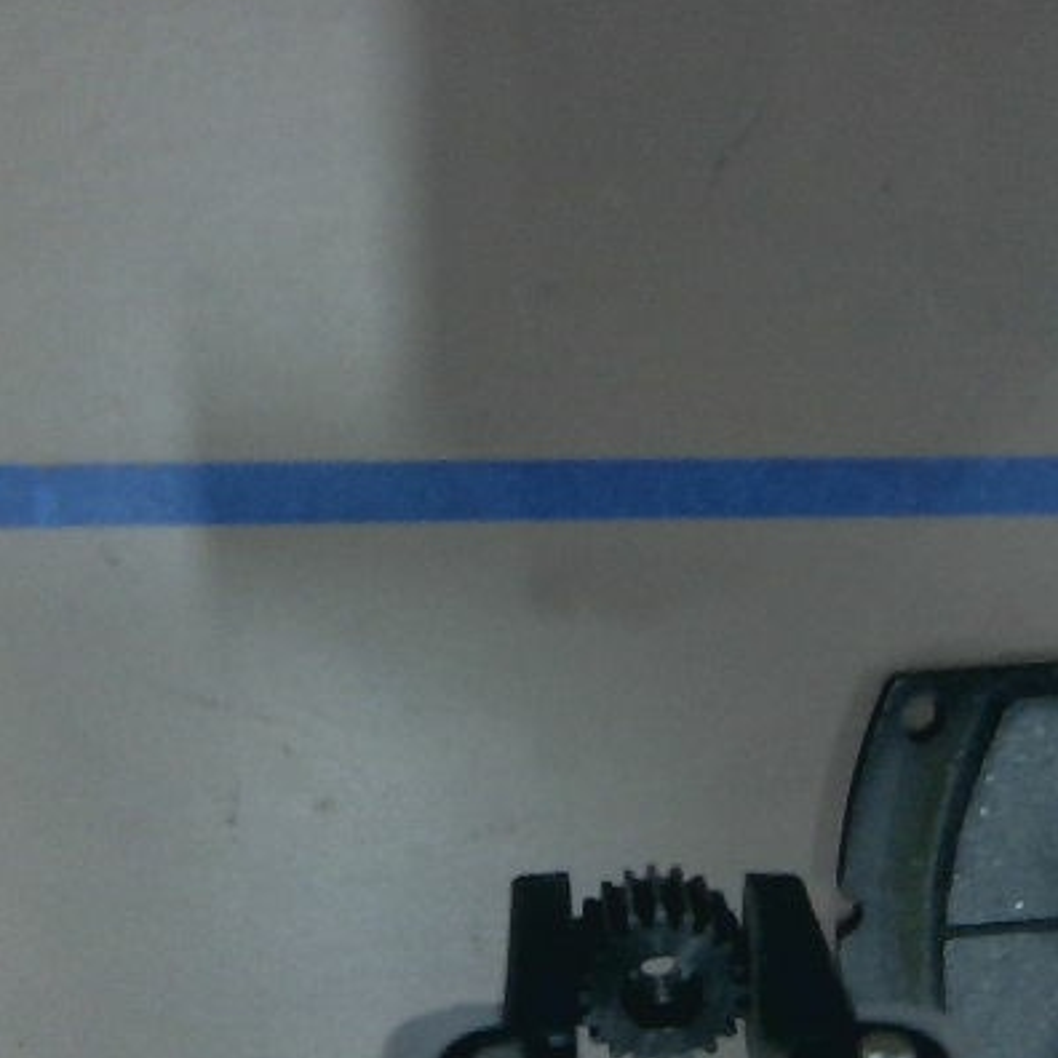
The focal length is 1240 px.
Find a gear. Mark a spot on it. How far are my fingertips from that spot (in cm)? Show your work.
Where the fingertips would meet: at (656, 951), depth ≈ 16.0 cm
Gear: at (663, 989), depth ≈ 13.5 cm
Ahead = object depth - fingertip depth = 13.5 - 16.0 = -2.5 cm
Right of the fingertips ≈ -0.1 cm
Down from the fingertips ≈ -0.5 cm
Straight-line distance = sqrt(ahead^2 + right^2 + down^2) = sqrt((-2.5)^2 + (-0.1)^2 + (-0.5)^2) = 2.6 cm
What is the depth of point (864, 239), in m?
0.18
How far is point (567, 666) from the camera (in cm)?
20.0
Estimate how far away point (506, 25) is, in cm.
17.0
